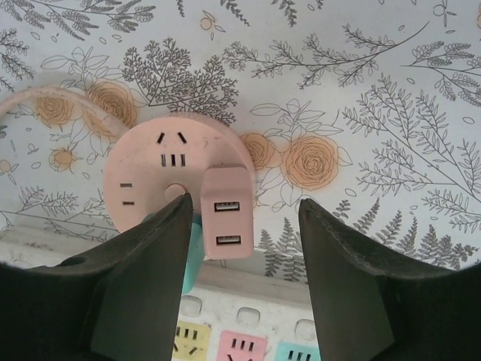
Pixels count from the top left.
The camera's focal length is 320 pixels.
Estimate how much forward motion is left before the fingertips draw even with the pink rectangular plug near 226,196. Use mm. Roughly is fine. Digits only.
8

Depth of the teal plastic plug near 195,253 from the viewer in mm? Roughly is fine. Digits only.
176

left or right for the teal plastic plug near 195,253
left

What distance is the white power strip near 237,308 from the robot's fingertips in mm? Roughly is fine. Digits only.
113

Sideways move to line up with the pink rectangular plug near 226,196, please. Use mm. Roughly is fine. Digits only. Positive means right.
-9

